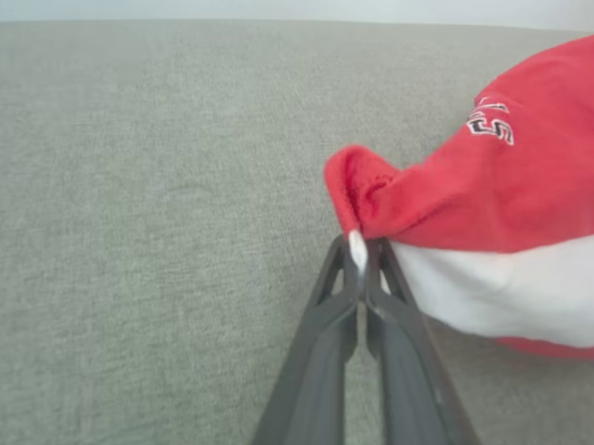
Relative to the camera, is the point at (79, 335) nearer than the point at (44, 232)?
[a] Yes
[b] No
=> a
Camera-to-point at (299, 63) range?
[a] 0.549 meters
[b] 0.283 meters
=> b
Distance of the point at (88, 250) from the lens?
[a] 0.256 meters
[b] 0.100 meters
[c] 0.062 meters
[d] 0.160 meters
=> d
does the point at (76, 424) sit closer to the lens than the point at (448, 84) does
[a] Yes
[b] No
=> a
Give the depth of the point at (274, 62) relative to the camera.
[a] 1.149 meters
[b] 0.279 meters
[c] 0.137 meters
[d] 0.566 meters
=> b
